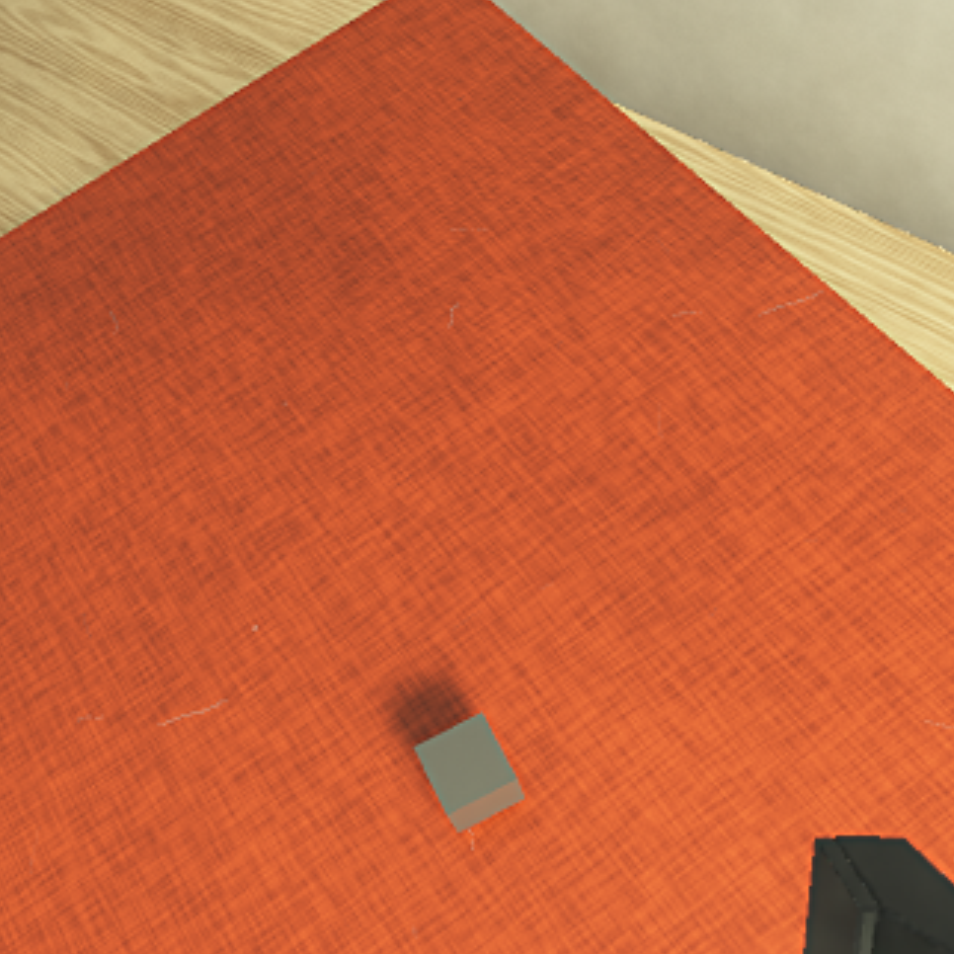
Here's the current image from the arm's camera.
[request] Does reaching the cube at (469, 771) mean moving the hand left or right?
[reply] right
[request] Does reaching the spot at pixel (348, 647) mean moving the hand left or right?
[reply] left
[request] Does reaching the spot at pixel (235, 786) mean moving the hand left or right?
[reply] left
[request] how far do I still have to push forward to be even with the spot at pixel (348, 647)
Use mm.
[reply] 235
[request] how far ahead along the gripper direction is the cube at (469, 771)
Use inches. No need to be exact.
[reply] 7
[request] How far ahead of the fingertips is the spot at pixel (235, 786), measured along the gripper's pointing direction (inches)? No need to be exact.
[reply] 8
